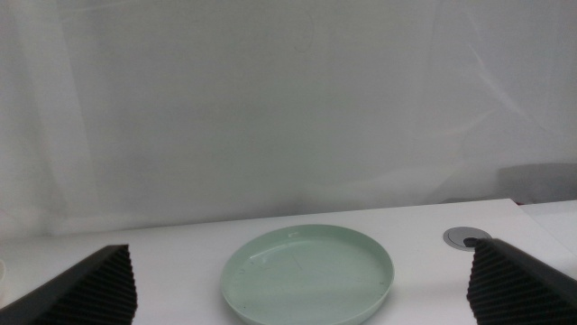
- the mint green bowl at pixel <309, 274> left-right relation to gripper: right
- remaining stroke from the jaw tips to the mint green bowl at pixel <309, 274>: 29 centimeters
